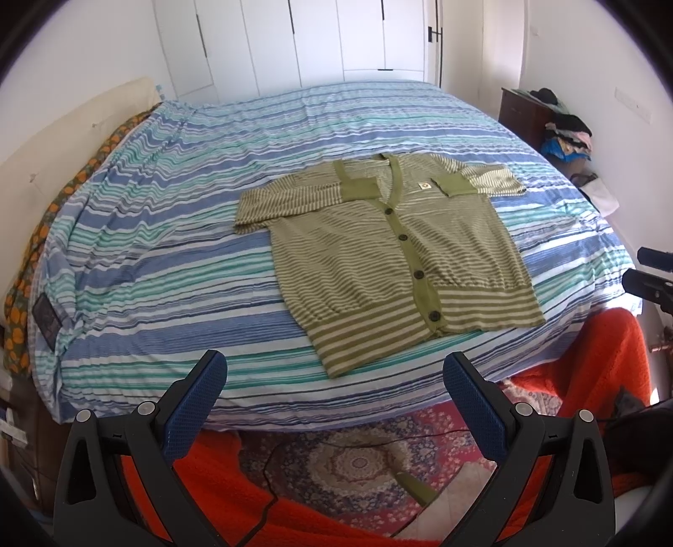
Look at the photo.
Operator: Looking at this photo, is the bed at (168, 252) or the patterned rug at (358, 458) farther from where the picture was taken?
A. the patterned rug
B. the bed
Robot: A
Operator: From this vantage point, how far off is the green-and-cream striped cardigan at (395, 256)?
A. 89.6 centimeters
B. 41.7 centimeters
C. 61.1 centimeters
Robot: B
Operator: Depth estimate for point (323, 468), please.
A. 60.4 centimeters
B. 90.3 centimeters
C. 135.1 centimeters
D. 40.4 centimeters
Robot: A
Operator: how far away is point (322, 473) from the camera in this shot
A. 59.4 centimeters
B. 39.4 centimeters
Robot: A
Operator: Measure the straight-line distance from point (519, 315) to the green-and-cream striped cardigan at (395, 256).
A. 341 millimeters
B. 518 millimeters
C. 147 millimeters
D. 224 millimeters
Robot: D
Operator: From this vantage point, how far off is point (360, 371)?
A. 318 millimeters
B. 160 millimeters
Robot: A
